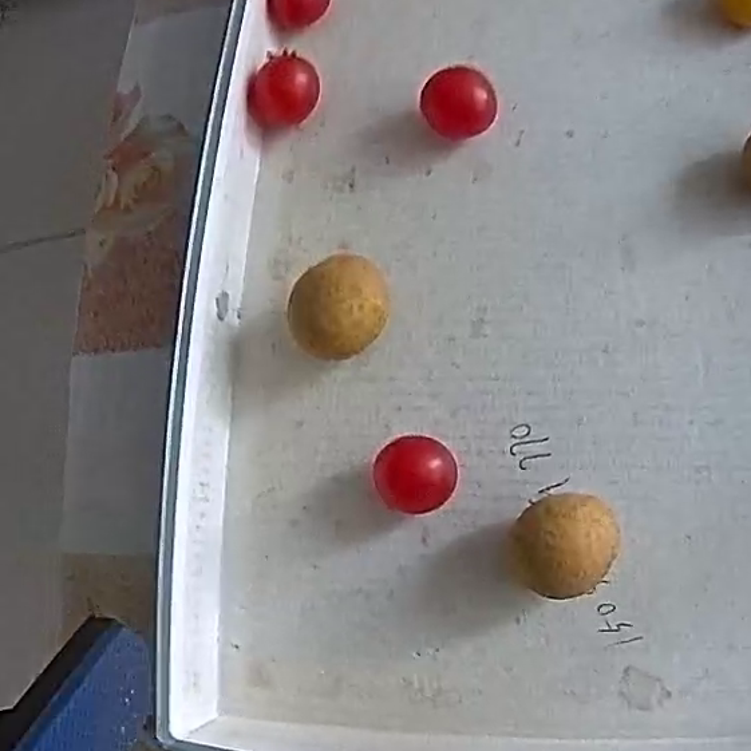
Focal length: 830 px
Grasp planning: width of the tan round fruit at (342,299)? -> 26 mm
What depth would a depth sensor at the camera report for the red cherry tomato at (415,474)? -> 201 mm
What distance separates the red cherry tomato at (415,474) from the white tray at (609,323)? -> 67 mm
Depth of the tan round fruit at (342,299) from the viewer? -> 205 mm
